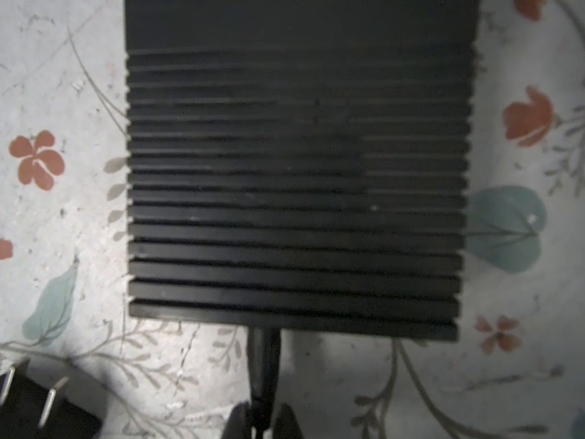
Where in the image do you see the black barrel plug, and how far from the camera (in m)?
[263,356], 0.092 m

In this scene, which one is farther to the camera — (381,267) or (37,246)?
(37,246)

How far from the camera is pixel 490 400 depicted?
0.098 metres

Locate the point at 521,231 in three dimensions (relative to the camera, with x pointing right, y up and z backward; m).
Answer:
(0.055, -0.003, -0.093)

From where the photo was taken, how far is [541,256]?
0.093 meters

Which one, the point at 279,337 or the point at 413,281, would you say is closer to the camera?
the point at 413,281

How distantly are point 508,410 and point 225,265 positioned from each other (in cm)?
8.2

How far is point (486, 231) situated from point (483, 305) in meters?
0.018

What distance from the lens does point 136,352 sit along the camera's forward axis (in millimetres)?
104

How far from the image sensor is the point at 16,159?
0.326 ft

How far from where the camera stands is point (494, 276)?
0.095m

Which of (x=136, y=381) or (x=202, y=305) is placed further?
(x=136, y=381)

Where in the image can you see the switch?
(295, 127)

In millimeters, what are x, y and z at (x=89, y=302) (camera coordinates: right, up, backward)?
(-60, -23, -103)

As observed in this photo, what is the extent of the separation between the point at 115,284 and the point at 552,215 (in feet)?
0.377

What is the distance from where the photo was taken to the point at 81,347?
0.105 meters

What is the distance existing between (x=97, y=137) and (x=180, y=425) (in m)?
0.082

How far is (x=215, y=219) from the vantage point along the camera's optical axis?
7.2 cm

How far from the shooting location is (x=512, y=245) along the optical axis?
9.4 centimetres
